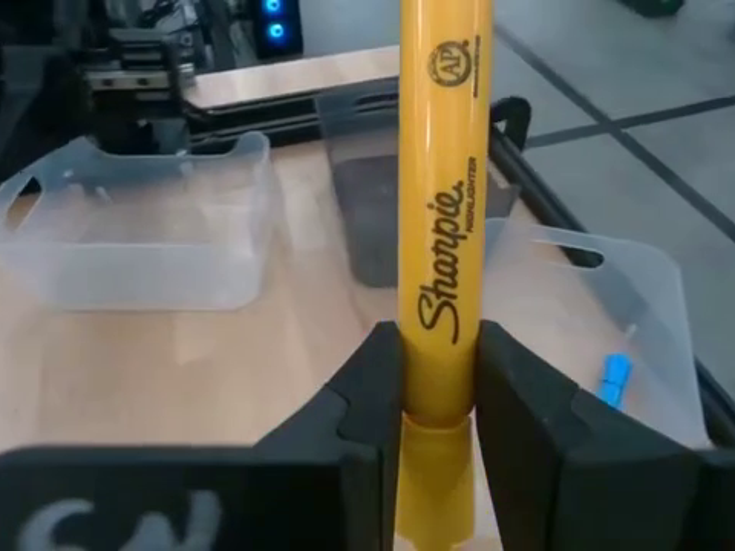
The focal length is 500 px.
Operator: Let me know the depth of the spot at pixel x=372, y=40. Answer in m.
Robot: About 2.620 m.
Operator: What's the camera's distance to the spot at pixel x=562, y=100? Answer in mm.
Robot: About 2219 mm.
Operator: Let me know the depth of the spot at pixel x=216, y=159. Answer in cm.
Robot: About 48.1 cm.
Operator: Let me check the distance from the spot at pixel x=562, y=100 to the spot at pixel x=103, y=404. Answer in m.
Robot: About 2.331 m.
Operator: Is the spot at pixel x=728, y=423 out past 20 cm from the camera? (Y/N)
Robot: Y.
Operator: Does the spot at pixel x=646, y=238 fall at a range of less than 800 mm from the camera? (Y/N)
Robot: N.
